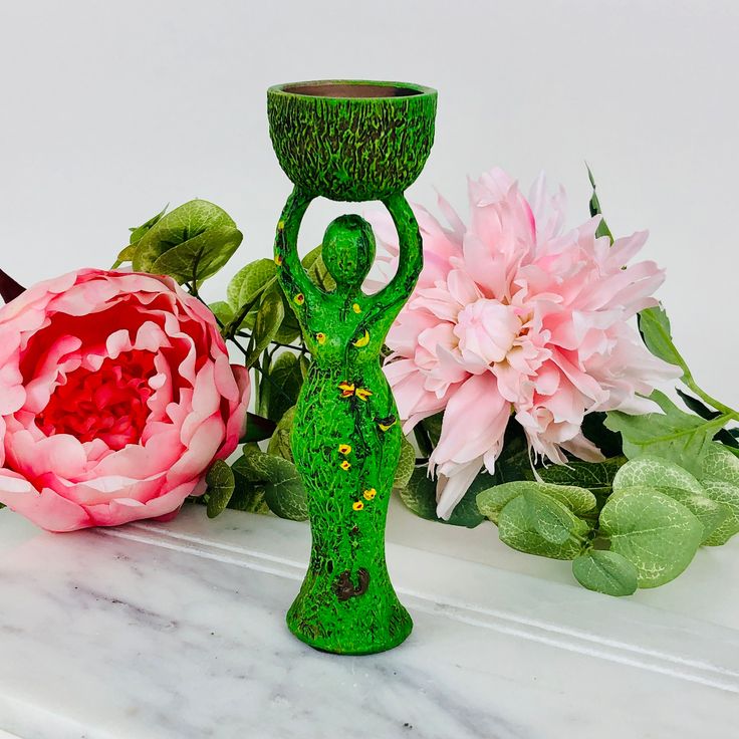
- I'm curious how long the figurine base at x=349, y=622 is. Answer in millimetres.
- It measures roughly 47 mm.
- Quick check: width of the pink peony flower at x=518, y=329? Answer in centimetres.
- Maybe 13.3 cm.
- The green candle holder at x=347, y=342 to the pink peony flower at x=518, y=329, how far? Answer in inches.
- Roughly 4.5 in.
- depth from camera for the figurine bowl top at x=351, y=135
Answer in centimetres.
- 61.0 cm.
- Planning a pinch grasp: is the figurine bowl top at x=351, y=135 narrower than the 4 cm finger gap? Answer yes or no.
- no
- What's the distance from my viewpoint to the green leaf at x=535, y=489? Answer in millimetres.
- I'd estimate 727 mm.
